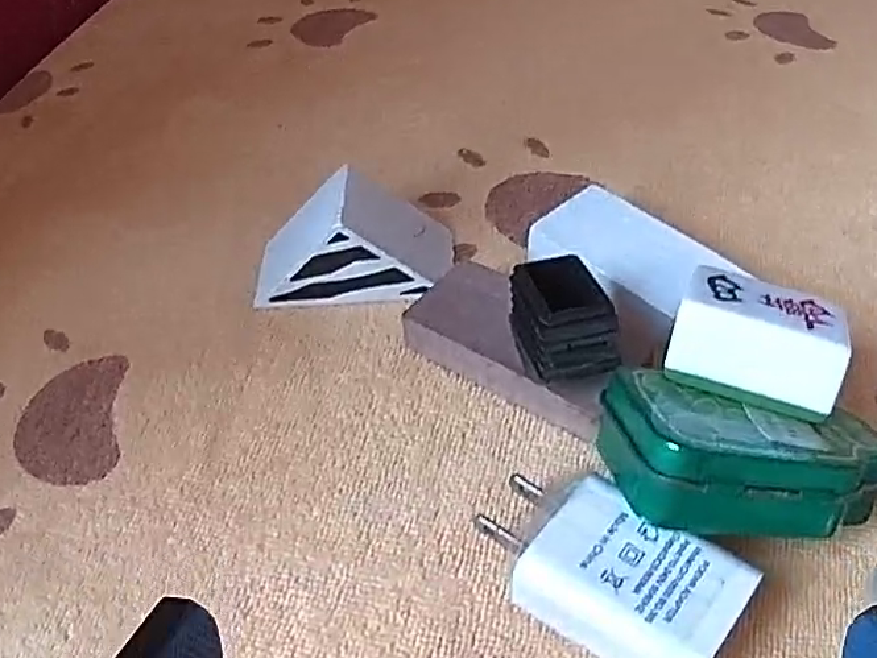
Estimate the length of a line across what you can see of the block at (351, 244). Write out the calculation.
Actual span: about 3.8 cm
Opposite edges: (348, 167), (354, 302)
Span in pixels = sqrt((354 - 348)^2 + (302 - 167)^2) = 135 px
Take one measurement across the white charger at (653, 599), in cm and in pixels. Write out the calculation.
Actual span: about 4.4 cm
Opposite edges: (531, 526), (724, 641)
Span in pixels = sqrt((724 - 531)^2 + (641 - 526)^2) = 225 px
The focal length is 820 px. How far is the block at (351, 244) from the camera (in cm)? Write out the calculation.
Distance from the camera = focal length * actual span / span in pixels = 820 * 3.8 / 135 = 23.1 cm
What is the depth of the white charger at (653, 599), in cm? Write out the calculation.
Distance from the camera = focal length * actual span / span in pixels = 820 * 4.4 / 225 = 16.0 cm
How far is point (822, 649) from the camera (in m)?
0.16
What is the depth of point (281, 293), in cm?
22.2
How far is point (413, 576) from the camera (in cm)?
17.4
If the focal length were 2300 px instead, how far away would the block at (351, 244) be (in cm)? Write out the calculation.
Distance from the camera = focal length * actual span / span in pixels = 2300 * 3.8 / 135 = 64.7 cm
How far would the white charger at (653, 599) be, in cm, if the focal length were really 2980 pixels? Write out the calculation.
Distance from the camera = focal length * actual span / span in pixels = 2980 * 4.4 / 225 = 58.3 cm
